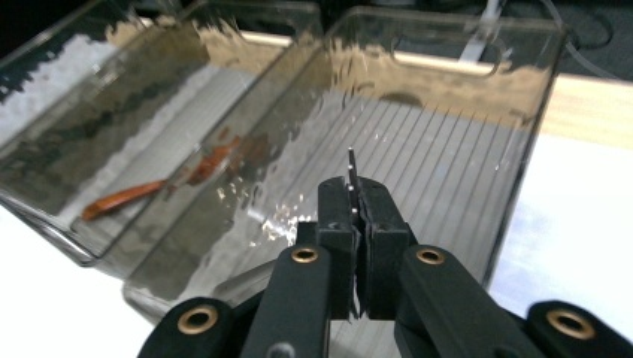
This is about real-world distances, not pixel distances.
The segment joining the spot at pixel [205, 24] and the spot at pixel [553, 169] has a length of 360 millimetres.
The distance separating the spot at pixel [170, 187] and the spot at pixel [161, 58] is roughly 213 millimetres.
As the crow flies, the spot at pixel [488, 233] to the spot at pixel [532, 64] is 121 millimetres.
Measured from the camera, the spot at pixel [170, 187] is 200 millimetres away.
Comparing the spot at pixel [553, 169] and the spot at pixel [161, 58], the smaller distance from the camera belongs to the spot at pixel [553, 169].
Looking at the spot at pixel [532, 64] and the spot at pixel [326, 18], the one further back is the spot at pixel [326, 18].
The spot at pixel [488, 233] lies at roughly 208 millimetres from the camera.
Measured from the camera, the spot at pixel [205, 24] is 360 millimetres away.
